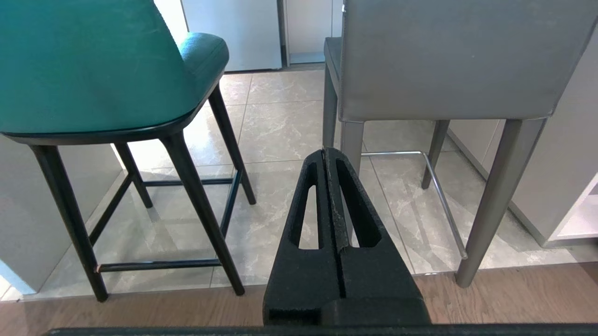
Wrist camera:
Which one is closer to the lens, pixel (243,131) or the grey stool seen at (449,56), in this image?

That's the grey stool seen at (449,56).

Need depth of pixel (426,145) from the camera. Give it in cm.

Maybe 149.0 cm.

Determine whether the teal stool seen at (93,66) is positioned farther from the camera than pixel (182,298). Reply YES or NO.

NO

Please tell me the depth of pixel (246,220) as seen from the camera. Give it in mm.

1136 mm.

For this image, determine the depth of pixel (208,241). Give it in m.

Close to 1.057 m.

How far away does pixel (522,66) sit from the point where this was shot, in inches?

Roughly 19.6 in from the viewpoint.

